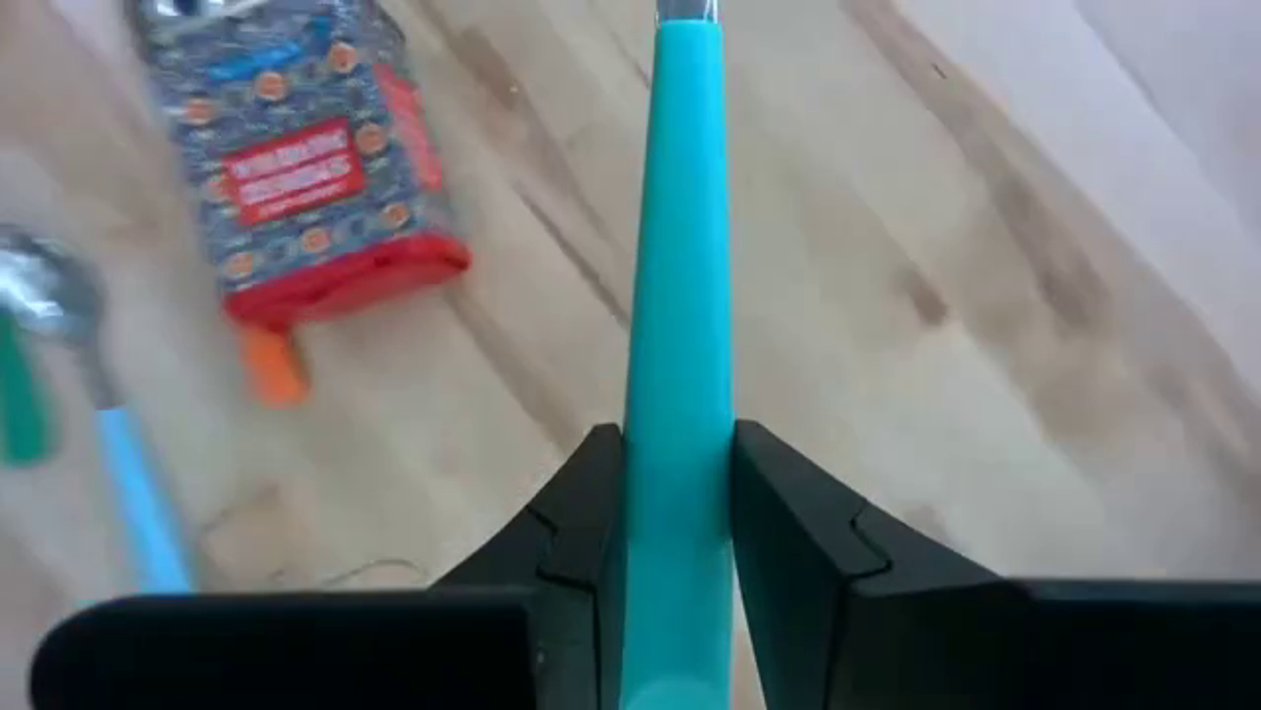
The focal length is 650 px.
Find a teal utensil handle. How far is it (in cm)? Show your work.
Location: (680, 421)
Opposite edges: (631, 364), (730, 365)
Size in pixels = √((730 - 631)² + (365 - 364)²) = 99 px
Real size ≈ 1.6 cm
Distance = focal length · real size / size in pixels = 650 · 1.6 / 99 = 10.5 cm
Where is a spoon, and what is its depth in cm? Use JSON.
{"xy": [50, 284], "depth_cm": 21.9}
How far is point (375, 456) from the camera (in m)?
0.223
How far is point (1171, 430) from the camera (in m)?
0.205
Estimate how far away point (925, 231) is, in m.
0.207
